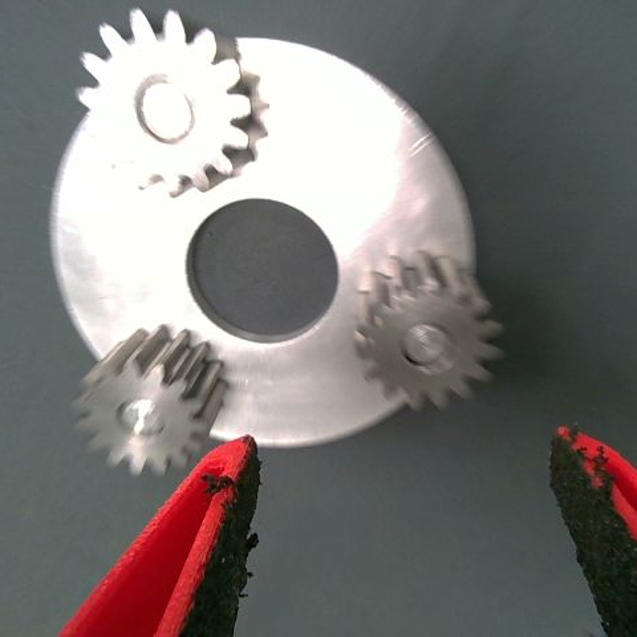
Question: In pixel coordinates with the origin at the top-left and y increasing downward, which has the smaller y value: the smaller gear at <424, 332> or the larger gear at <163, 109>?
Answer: the larger gear

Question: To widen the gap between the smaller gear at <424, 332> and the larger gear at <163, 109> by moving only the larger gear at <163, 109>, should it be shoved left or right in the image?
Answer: left

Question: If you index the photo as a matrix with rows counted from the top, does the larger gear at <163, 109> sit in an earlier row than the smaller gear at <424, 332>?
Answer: yes

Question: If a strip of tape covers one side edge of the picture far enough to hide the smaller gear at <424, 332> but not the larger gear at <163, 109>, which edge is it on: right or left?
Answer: right

